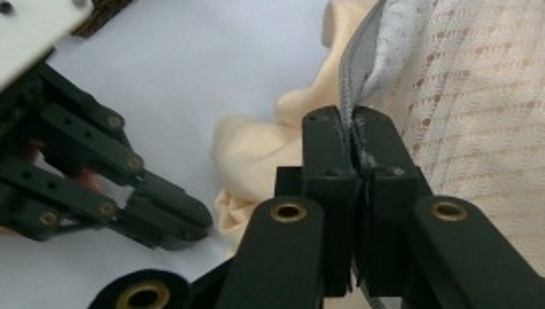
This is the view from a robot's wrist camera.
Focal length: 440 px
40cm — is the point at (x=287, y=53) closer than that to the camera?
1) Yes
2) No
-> 1) Yes
